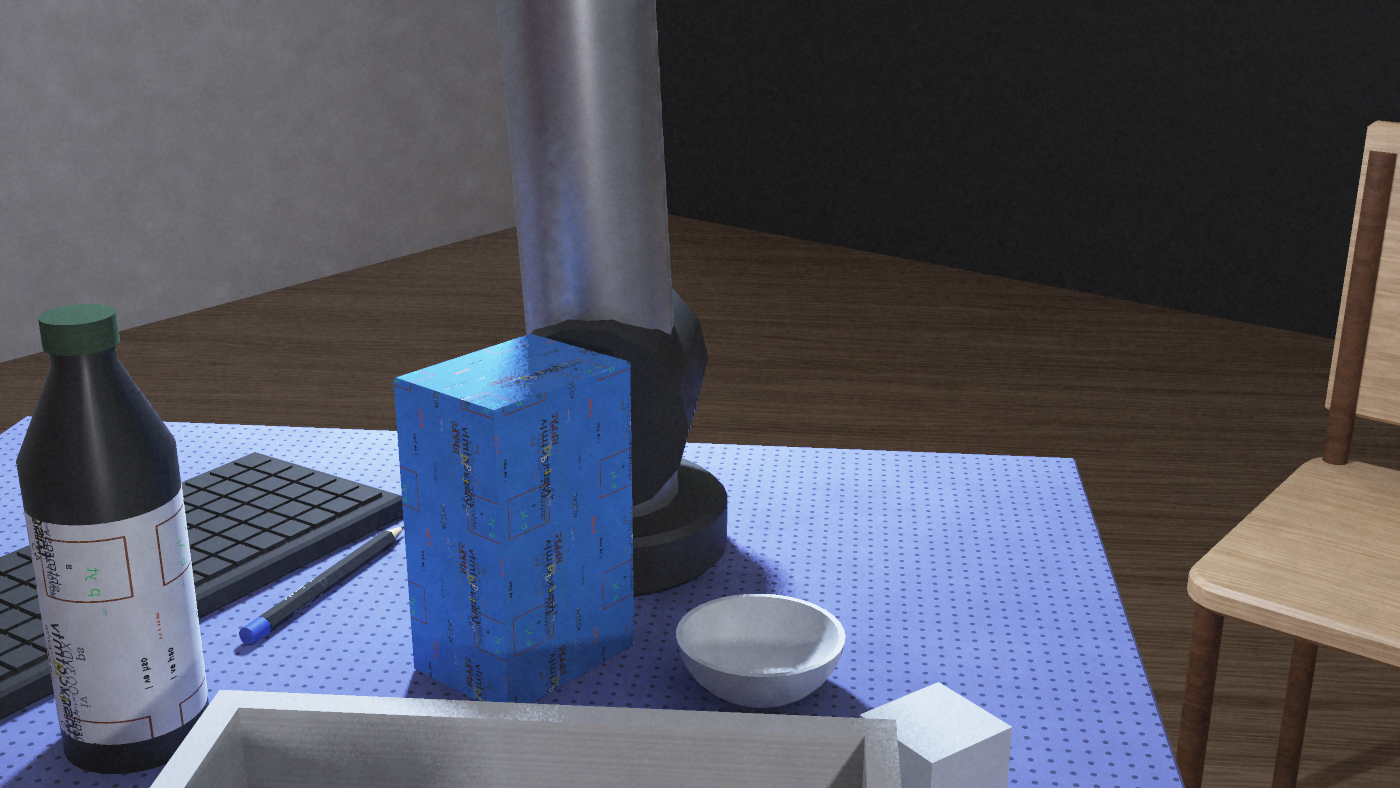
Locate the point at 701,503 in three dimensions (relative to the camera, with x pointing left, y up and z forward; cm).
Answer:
(-0.1, -6.1, 85.0)

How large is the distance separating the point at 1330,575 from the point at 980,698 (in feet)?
2.958

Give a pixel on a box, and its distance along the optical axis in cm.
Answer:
(517, 516), 68.1 cm

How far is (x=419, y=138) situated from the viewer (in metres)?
4.342

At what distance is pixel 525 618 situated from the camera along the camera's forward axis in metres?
0.700

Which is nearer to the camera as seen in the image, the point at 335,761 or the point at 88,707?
the point at 335,761

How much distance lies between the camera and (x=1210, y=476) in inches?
113.44

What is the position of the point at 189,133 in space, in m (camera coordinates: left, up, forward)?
(1.262, 0.644, 3.752)

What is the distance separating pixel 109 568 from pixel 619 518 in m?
0.233

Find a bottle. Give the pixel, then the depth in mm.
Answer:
(109, 553), 629 mm

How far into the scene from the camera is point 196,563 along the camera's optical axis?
0.821 m

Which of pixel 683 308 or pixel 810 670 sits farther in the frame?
pixel 683 308

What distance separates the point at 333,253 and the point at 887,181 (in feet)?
5.152

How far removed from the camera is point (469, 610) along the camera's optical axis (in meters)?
0.704

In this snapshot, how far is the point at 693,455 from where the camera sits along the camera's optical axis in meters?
1.007

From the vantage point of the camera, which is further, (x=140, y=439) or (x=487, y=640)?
(x=487, y=640)

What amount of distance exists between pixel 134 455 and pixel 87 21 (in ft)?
10.529

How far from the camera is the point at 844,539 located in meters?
0.887

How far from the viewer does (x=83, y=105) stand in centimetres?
351.8
